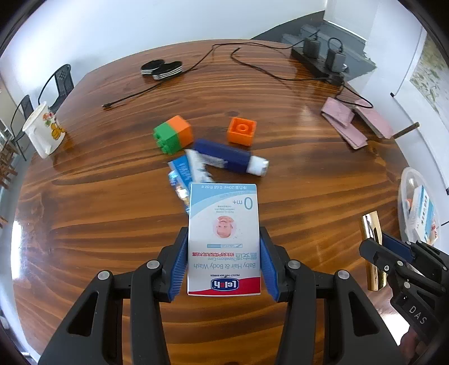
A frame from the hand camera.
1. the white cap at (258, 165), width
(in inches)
0.8 inches
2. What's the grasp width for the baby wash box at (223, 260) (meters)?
0.044 meters
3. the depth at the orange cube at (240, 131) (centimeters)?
21.3 centimeters
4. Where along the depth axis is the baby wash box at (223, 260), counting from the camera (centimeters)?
9.8 centimeters
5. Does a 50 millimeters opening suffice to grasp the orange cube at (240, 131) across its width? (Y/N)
Y
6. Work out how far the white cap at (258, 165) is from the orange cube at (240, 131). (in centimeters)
5.9 centimeters
